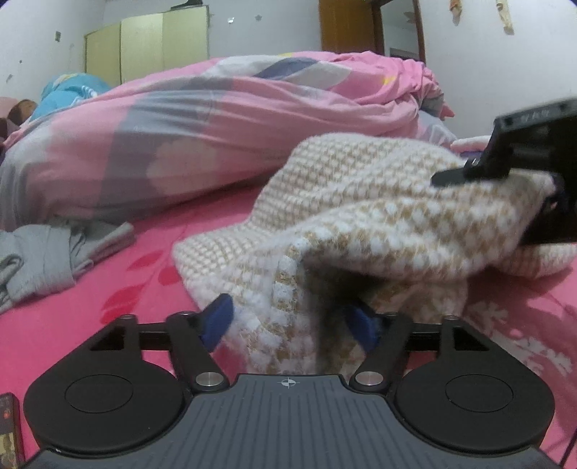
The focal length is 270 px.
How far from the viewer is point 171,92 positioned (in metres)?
0.342

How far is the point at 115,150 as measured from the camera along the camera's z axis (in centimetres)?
31.8

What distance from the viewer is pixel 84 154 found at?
0.988 feet

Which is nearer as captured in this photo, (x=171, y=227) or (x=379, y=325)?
(x=379, y=325)

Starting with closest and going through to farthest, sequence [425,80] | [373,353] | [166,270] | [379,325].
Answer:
[373,353]
[379,325]
[166,270]
[425,80]

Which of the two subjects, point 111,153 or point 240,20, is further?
point 240,20

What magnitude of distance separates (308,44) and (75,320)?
87.89 inches

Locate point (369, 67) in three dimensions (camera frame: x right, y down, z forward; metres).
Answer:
(0.192, -0.406, 0.503)

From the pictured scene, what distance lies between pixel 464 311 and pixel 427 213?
0.437 feet

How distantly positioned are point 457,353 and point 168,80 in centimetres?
46.7

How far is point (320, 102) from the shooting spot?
400 mm

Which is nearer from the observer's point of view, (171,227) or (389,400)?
(389,400)

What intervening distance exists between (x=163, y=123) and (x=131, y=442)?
0.396 m

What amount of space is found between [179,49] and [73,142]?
149.9 cm

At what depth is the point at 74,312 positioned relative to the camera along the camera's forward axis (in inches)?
8.33

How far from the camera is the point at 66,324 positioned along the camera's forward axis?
7.60 inches

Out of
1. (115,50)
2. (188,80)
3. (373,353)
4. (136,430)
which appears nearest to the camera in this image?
(136,430)

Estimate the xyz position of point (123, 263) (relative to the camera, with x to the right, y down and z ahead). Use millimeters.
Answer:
(-213, 25, 309)

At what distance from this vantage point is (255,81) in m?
0.367

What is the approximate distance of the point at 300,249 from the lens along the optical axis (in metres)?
0.120

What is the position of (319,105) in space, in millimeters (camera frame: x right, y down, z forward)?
(54, -224, 393)

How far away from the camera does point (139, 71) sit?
123.5 centimetres

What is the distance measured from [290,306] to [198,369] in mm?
61
